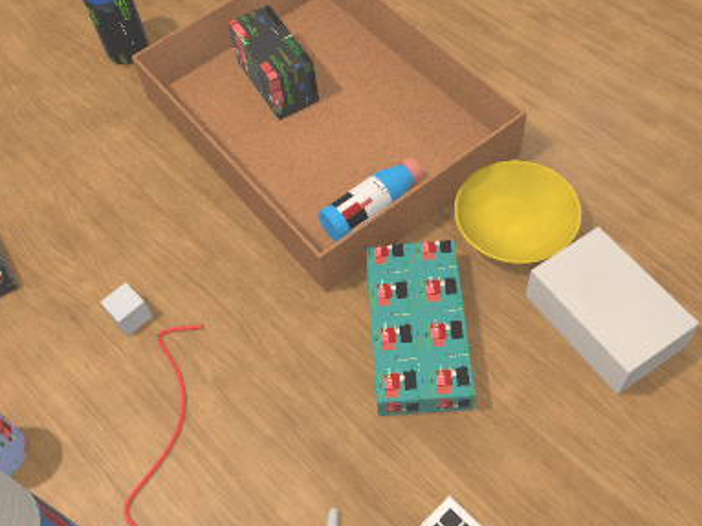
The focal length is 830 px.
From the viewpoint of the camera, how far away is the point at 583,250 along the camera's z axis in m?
0.879

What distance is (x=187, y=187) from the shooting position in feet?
3.389

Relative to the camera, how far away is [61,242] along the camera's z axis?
3.292 ft

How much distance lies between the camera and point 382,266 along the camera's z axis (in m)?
0.908

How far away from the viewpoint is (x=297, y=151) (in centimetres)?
104.6

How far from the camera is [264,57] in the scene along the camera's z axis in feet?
3.392

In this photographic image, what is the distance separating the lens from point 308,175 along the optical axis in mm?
1025

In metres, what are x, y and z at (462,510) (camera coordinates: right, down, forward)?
(0.106, 0.234, 0.789)

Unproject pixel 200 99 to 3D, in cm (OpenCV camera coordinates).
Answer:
(-20.1, -21.8, 110.5)

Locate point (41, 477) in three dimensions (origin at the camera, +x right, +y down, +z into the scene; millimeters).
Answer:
(-320, 221, 850)

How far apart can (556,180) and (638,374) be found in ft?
0.812

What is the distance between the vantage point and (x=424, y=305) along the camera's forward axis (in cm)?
87.9

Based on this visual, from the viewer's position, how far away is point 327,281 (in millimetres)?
922
